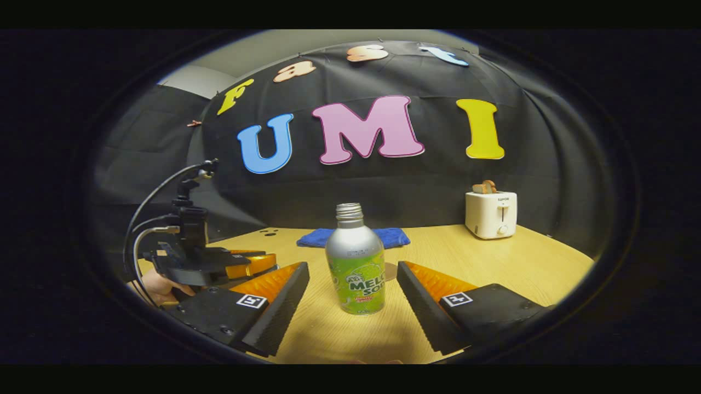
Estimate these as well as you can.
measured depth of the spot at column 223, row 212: 25.0 inches
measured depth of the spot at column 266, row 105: 20.1 inches
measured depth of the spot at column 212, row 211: 23.4 inches
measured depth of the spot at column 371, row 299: 7.2 inches
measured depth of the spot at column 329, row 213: 26.1 inches
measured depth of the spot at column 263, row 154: 23.5 inches
